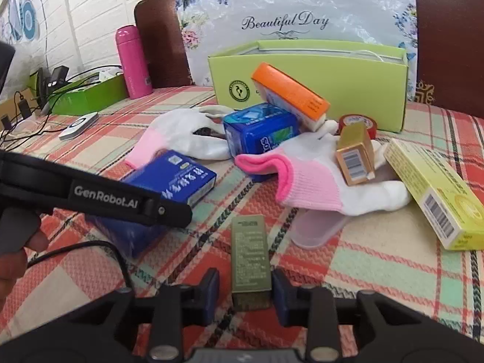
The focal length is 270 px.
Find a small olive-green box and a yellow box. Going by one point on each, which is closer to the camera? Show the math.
Small olive-green box: at (251, 260), depth ≈ 13.6 cm
Yellow box: at (441, 194), depth ≈ 16.2 cm
Compare the depths: 13.6 < 16.2
Closer: small olive-green box
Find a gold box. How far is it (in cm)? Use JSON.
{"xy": [355, 157], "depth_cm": 19.3}
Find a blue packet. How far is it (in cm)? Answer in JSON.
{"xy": [261, 131], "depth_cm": 22.6}
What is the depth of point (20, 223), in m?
0.116
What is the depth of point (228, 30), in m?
0.472
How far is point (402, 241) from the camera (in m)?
0.178
